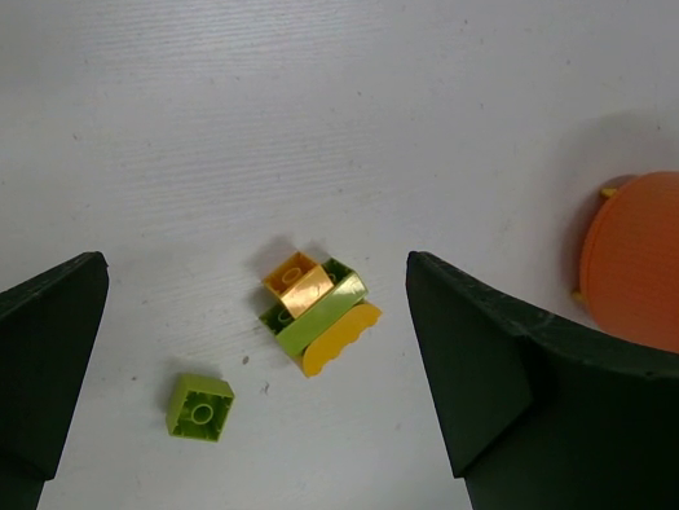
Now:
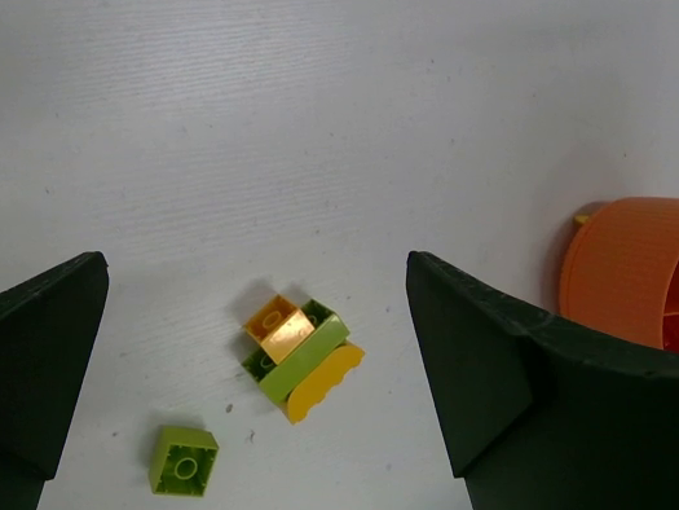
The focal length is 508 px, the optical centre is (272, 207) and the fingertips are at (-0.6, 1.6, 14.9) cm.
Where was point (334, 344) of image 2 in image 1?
[352, 303]
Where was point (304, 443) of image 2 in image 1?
[318, 397]
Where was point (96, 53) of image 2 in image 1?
out of view
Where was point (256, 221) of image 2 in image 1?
[280, 177]
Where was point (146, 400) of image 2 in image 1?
[166, 347]
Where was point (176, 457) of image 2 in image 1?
[193, 403]
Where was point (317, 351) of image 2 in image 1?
[335, 308]
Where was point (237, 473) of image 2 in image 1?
[251, 422]
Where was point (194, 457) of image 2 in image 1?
[210, 403]
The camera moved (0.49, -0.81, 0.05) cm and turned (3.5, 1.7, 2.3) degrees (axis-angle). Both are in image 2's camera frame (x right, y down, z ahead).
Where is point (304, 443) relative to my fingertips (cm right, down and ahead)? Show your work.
Match in image 1: (318, 397)
Lens distortion: small, but the parallax is too slight for a reliable depth
Estimated depth ≈ 34.7 cm
Right of the camera = (x - centre x) * depth / focal length = (304 - 272) * 34.7 / 508 = 2.2 cm
Down from the camera = (y - centre y) * depth / focal length = (443 - 207) * 34.7 / 508 = 16.1 cm
Offset = (right, down, depth) - fingertips = (2.2, 16.1, 34.7) - (-0.6, 1.6, 14.9) = (2.8, 14.5, 19.8) cm
Between the fingers? no
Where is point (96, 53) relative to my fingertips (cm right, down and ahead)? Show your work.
Match in image 1: out of view, so can't triangulate
Estimated depth ≈ 27.0 cm
Right of the camera ≈ -9.5 cm
Down from the camera ≈ -8.3 cm
Offset = (right, down, depth) - fingertips = (-9.5, -8.3, 27.0) - (-0.6, 1.6, 14.9) = (-8.9, -9.9, 12.1) cm
Between the fingers? no
